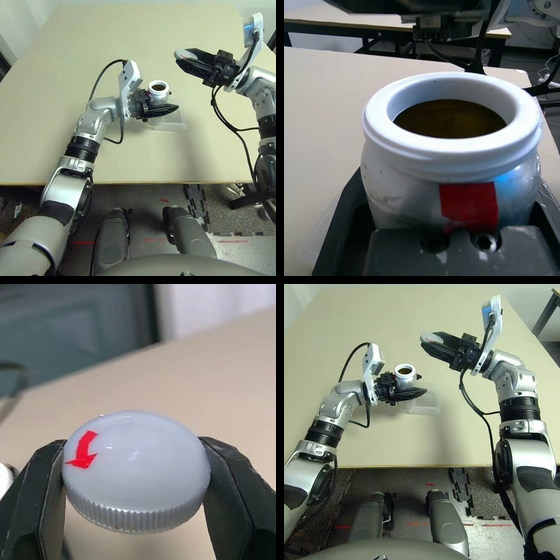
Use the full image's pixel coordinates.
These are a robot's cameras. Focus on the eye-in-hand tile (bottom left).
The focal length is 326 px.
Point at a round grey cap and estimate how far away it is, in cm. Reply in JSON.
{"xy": [136, 468], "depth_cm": 10.9}
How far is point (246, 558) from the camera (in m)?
0.084
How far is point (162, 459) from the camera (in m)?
0.112
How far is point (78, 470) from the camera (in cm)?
10.9
